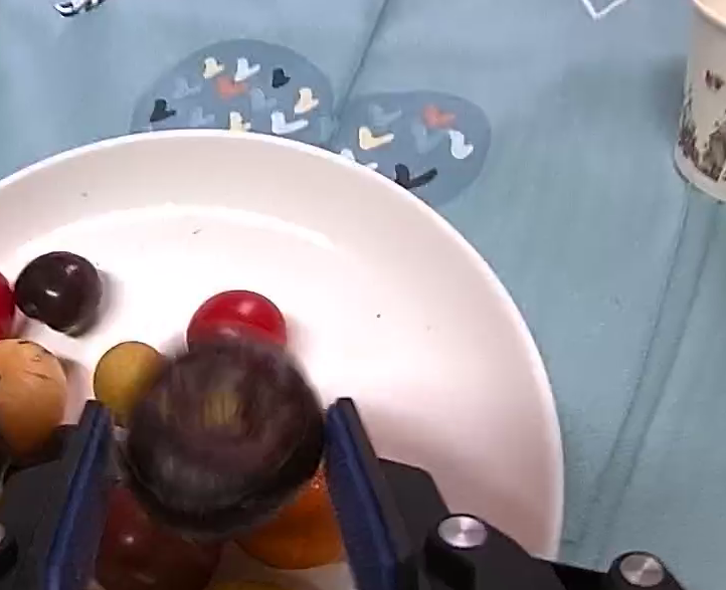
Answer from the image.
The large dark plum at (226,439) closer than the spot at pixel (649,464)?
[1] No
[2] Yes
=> 2
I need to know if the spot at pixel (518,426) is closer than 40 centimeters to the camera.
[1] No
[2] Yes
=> 2
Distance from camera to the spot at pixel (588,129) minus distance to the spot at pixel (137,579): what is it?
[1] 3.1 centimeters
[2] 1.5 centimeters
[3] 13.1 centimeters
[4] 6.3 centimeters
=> 3
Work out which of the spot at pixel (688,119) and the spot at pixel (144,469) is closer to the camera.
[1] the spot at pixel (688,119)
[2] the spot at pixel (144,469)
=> 2
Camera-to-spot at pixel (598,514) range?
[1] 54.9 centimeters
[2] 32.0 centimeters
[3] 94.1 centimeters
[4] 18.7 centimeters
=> 4
